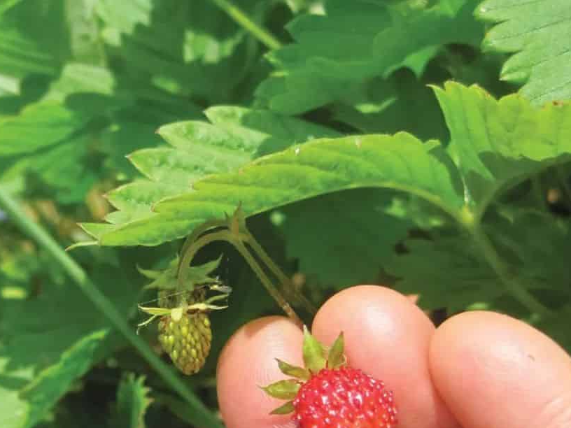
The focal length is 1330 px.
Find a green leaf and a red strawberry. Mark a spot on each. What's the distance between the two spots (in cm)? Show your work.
Green leaf: pixel (265, 177), depth ≈ 19.2 cm
Red strawberry: pixel (337, 410), depth ≈ 20.3 cm
Difference across the image ≈ 3.6 cm
Depth difference = 20.3 - 19.2 = 1.1 cm
Distance = √(difference across the image² + depth difference²) = √(3.6² + 1.1²) = 3.8 cm
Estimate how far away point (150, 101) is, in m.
0.250
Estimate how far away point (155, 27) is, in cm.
25.8
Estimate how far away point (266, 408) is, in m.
0.218
